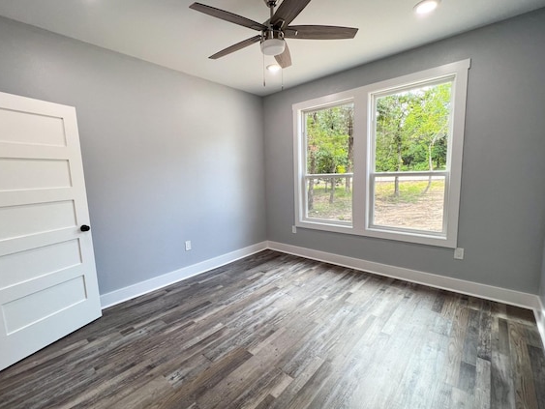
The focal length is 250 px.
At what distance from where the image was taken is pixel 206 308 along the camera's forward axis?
2.52 metres

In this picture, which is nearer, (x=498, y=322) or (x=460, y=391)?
(x=460, y=391)

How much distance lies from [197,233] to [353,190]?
225cm

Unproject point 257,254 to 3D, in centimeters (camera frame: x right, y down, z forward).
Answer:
(-28, 86, 423)

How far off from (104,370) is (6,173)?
1.65 m

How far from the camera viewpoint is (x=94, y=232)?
7.98 feet

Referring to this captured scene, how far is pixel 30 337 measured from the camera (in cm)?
185

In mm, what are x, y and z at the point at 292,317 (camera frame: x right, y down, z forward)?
(184, 1081, 2358)

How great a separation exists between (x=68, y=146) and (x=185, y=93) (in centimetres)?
158

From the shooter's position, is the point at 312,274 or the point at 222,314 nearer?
the point at 222,314

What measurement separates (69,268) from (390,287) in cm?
333

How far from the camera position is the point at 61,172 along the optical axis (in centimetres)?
207

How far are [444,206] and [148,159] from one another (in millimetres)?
3437

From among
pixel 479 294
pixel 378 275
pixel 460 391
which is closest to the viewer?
pixel 460 391

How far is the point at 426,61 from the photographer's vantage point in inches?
111

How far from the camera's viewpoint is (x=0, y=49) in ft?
6.19

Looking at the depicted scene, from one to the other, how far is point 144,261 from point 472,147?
12.4 feet

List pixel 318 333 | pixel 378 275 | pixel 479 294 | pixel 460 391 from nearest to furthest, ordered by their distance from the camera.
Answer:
pixel 460 391 < pixel 318 333 < pixel 479 294 < pixel 378 275

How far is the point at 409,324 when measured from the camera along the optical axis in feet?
7.39

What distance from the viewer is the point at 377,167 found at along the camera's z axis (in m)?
3.35

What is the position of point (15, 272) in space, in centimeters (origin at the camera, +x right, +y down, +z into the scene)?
(-200, 52, 179)

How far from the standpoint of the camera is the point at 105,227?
252cm
